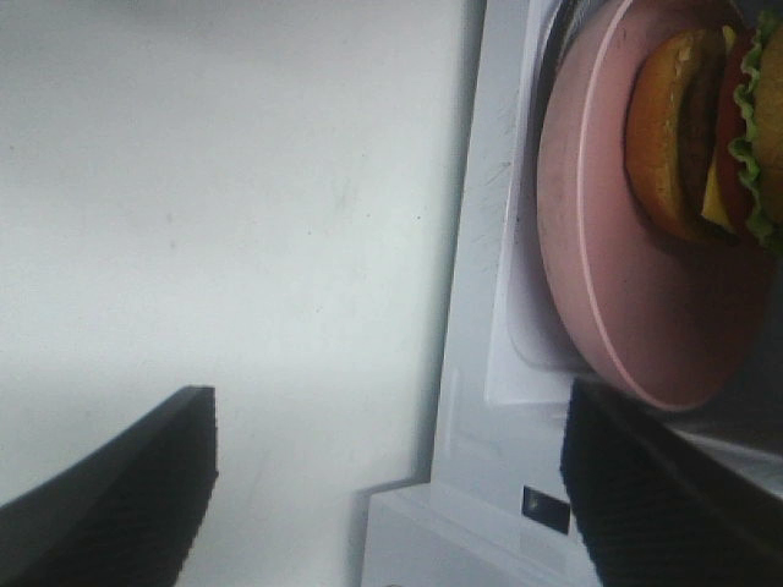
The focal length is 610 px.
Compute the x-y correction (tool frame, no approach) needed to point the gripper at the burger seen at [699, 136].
Right by 142 mm, up by 29 mm.

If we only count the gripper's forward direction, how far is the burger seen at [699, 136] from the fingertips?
Approximately 177 mm.

